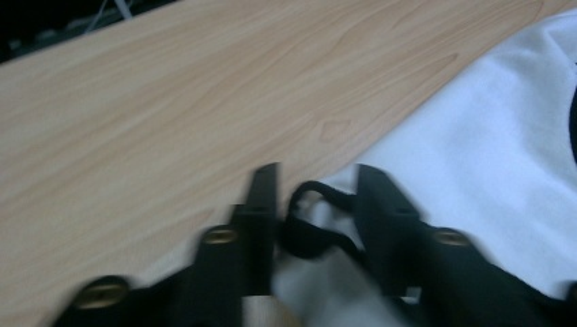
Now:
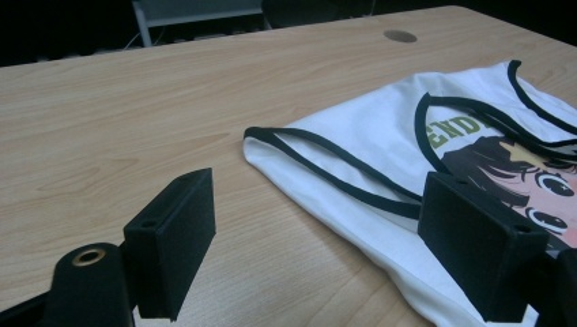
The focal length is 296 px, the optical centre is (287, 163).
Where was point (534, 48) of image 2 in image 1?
out of view
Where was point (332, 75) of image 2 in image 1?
[374, 42]
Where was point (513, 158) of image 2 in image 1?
out of view
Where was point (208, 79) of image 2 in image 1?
[169, 88]
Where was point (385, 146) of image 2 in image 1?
[518, 200]
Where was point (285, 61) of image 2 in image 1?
[290, 29]
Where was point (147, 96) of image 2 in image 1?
[69, 142]
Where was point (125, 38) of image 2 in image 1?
[101, 3]
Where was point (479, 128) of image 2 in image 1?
out of view
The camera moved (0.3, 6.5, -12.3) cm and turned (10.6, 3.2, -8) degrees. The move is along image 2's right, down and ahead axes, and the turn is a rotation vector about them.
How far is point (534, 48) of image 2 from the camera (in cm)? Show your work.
Same point in image 1: out of view, so can't triangulate
Estimated depth: about 44.2 cm
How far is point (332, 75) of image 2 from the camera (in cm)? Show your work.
Same point in image 1: (374, 42)
Lens distortion: small
Without the rotation = (374, 42) rotated by (-10.6, -3.2, 8) degrees = (364, 114)
Disparity in y = 114 - 75 = 39 px
Pixels from centre = 114 - 163 = -49 px
Depth = (focal length * move down - pixels from centre * move ahead) / disparity = (296 * 6.5 - (-49) * (-12.3)) / 39 = (1924 - 602.7) / 39 = 1321.3 / 39 = 33.9 cm
